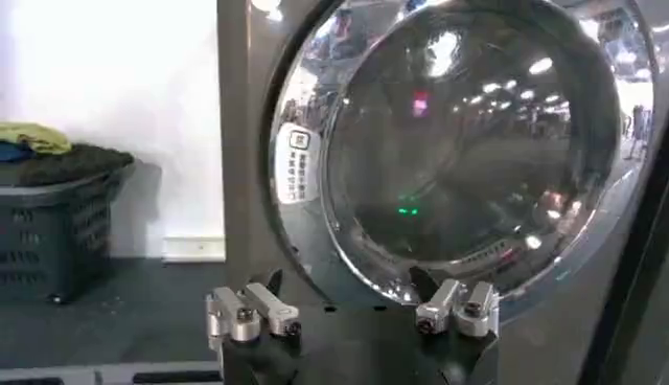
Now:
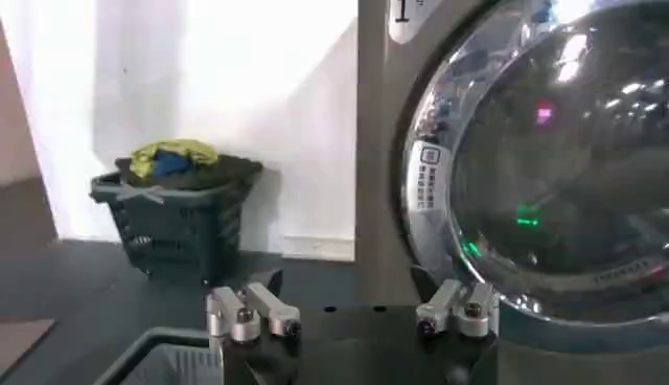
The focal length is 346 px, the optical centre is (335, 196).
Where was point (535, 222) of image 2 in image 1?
[415, 211]
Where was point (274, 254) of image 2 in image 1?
[153, 259]
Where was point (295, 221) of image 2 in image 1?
[177, 220]
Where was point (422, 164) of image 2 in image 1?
[292, 150]
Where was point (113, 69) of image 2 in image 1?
out of view
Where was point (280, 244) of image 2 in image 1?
[160, 247]
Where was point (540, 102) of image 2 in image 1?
[415, 92]
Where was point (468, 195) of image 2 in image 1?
[345, 184]
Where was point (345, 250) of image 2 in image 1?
hidden
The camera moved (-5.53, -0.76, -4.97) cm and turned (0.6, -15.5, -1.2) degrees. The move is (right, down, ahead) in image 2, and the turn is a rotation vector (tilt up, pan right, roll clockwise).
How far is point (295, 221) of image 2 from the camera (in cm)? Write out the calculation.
Match in image 1: (177, 220)
Lens distortion: small
Without the rotation = (177, 220) rotated by (-0.6, 15.5, 1.2) degrees = (279, 219)
Disparity in x = 279 − 295 = -16 px
Pixels from centre = 279 − 335 = -56 px
Depth = (focal length × move right − pixels from centre × move ahead) ÷ disparity = (346 × (-5.53) − (-56) × (-4.97)) ÷ (-16) = (-1913.38 − 278.32) ÷ (-16) = -2191.7 ÷ (-16) = 137.0 cm
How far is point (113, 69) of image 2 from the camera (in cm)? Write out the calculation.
Match in image 1: out of view, so can't triangulate
Depth by eye ≈ 127.8 cm
